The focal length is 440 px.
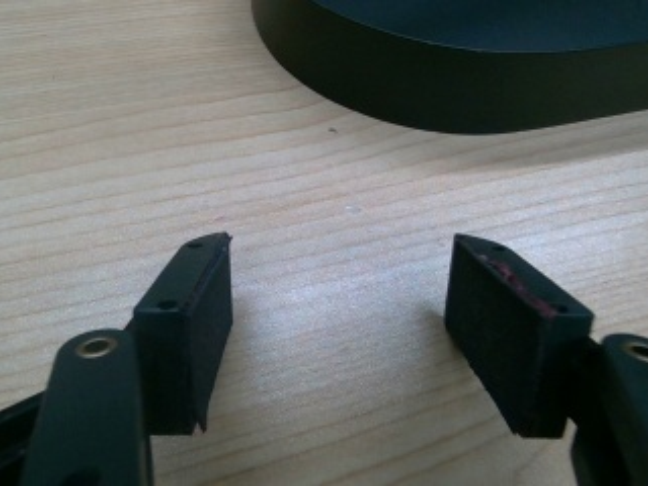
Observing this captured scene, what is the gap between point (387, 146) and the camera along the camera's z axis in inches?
5.40

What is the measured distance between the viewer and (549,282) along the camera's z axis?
0.244ft

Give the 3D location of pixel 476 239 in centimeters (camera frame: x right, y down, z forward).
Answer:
(3.1, -0.1, 9.2)

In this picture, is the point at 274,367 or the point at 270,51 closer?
the point at 274,367

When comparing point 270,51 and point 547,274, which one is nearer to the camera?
point 547,274

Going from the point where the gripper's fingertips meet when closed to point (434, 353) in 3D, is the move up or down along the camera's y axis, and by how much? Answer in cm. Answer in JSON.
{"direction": "down", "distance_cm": 2.0}

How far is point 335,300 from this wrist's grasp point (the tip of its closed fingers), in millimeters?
8

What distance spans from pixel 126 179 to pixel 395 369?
0.092 m

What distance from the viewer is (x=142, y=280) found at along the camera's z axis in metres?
0.110

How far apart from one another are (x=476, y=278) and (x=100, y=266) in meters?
0.091

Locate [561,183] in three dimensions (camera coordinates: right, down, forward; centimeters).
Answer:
(7.0, -1.8, 13.3)

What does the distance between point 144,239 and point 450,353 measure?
83mm

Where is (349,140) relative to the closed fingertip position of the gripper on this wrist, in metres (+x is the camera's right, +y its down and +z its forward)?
(0.004, -0.038, 0.025)

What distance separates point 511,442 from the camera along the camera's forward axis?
0.317ft

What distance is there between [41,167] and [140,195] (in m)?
0.034

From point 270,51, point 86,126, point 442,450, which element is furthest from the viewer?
point 270,51

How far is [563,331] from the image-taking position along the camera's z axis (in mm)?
67

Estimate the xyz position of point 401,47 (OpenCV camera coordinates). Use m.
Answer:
(0.021, -0.053, 0.119)

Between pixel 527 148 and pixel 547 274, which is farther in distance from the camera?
pixel 527 148

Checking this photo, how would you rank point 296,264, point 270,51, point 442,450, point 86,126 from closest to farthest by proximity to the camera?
1. point 442,450
2. point 296,264
3. point 86,126
4. point 270,51

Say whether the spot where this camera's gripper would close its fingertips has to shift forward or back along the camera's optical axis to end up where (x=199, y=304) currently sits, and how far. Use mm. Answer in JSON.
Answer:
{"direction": "back", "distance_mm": 44}

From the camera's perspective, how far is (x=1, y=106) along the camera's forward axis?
137 mm

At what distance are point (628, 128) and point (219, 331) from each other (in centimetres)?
14.5

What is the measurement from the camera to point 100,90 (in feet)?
0.471

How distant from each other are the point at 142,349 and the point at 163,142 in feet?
0.282

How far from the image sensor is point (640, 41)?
0.121 metres

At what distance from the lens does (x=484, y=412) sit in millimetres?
99
